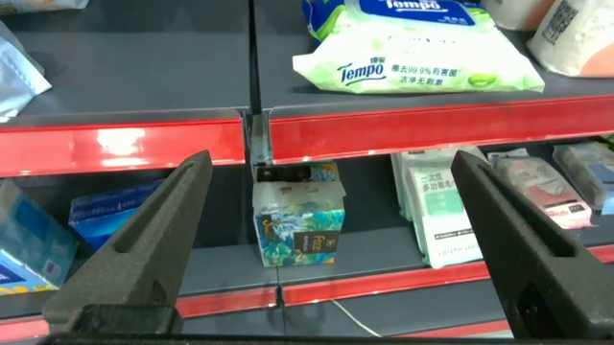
Prompt: Give an estimate of the distance between the wipes pack seen at column 417, row 48 and the spot at pixel column 226, row 275.
[1] 0.509m
[2] 0.235m
Response: 1

Prompt: Checking: how far is the wipes pack seen at column 417, row 48 from my camera right now?
[1] 0.358m
[2] 0.181m
[3] 0.254m
Response: 3

Prompt: For the log: distance between the spot at pixel column 369, row 278 and the spot at pixel column 82, row 33?
[1] 0.566m
[2] 1.089m
Response: 1

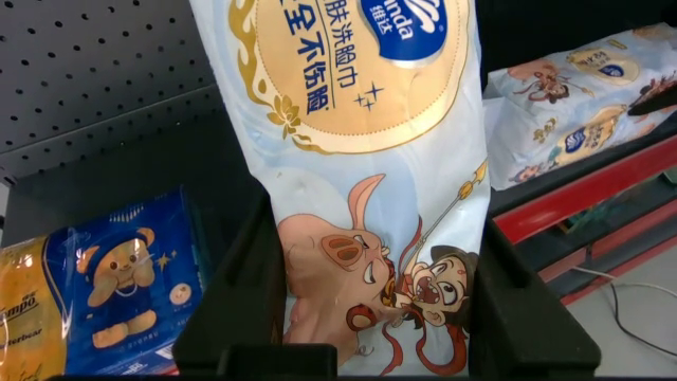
Prompt: Give an estimate of the distance between the upright pack seen at column 369, row 159 and the spot at pixel column 122, row 69.
[1] 0.414m
[2] 0.231m
Response: 1

Prompt: Checking: how far is the upright pack seen at column 369, row 159 from my camera right now?
[1] 0.092m
[2] 0.059m
Response: 1

Prompt: For the log: distance between the spot at pixel column 527, row 180 and the spot at pixel column 259, row 167?
[1] 0.343m
[2] 0.746m
[3] 1.622m
Response: 1

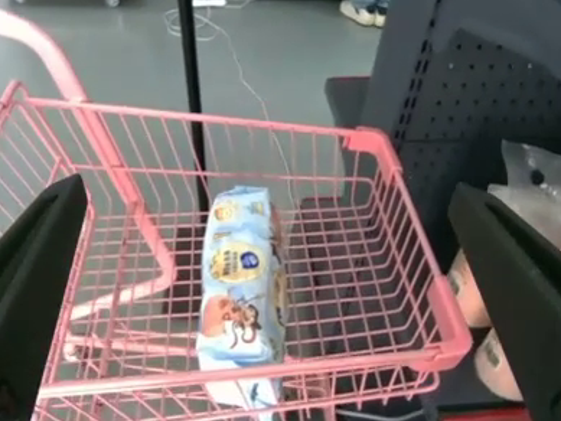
Prompt: Give an estimate of the distance between the spot at pixel column 463, row 291 and the spot at pixel column 293, row 38.
[1] 3.053m
[2] 1.814m
[3] 0.640m
[4] 1.077m
Response: 2

Prompt: Checking: how far is the spot at pixel column 222, row 328 from my camera right now?
[1] 0.604m
[2] 0.425m
Response: 2

Prompt: For the log: distance between the spot at pixel column 222, row 328 and the spot at pixel column 315, row 46?
[1] 1.938m
[2] 3.326m
Response: 1

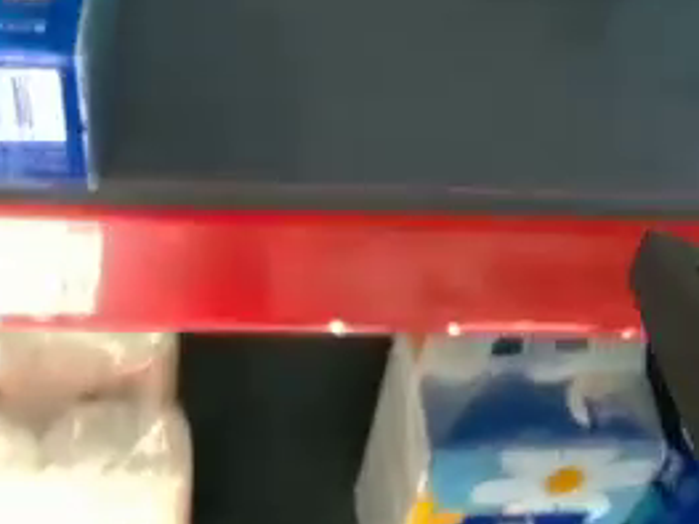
Prompt: Give an estimate of the distance between the blue-and-white tissue box seen at column 516, row 493 and the spot at pixel column 495, row 493. I need it in meters.
Response: 0.012m

Prompt: Checking: how far is the spot at pixel column 67, row 136 from my camera right now?
[1] 0.333m
[2] 0.233m
Response: 2

Prompt: For the log: distance between the spot at pixel column 500, row 429 and the spot at pixel column 67, row 136?
[1] 0.316m
[2] 0.199m
Response: 1

